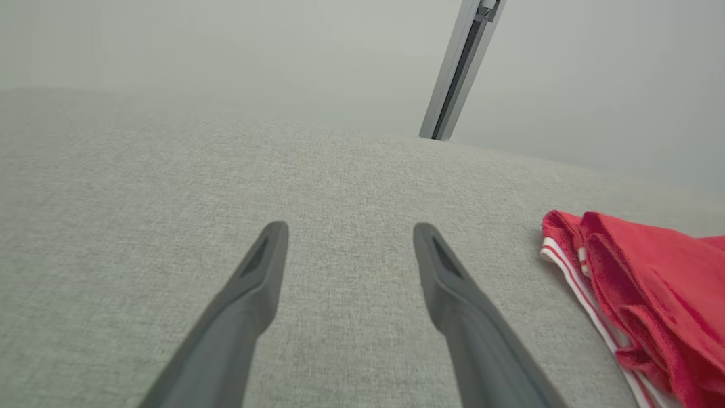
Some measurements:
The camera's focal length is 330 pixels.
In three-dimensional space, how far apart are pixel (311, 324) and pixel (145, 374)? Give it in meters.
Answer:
About 0.068 m.
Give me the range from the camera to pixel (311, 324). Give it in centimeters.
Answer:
About 15.4 cm from the camera.
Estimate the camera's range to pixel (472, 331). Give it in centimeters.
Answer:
Around 6.9 cm.
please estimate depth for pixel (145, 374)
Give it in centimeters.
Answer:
Roughly 12.5 cm from the viewpoint.
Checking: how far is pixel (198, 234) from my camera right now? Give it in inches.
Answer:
Maybe 7.3 in.
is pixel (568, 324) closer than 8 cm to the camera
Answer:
Nope.
